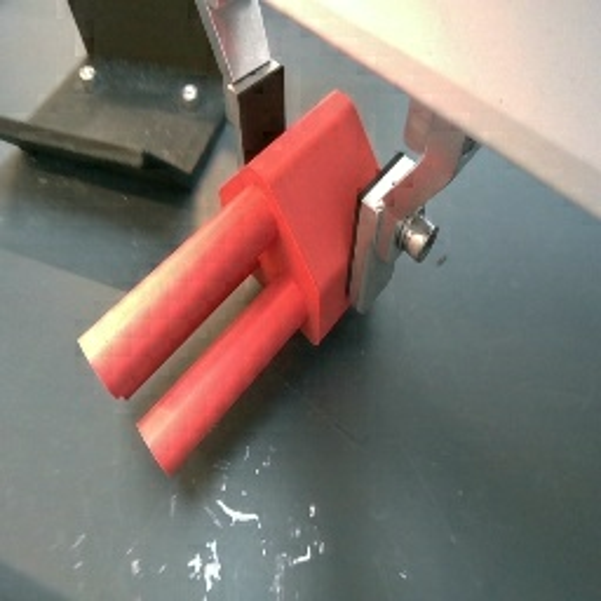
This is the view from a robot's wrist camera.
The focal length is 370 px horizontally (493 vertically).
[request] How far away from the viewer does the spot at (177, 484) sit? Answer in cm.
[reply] Somewhere near 12.9 centimeters.
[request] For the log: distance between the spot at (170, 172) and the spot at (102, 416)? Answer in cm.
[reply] Best guess: 9.0 centimeters.
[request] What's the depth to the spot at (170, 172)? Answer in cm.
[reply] About 17.8 centimeters.
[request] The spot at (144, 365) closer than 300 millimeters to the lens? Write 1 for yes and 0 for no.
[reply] 1
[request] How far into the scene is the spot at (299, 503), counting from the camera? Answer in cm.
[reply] Looks like 12.4 centimeters.
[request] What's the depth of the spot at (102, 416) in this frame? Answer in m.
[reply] Roughly 0.142 meters.
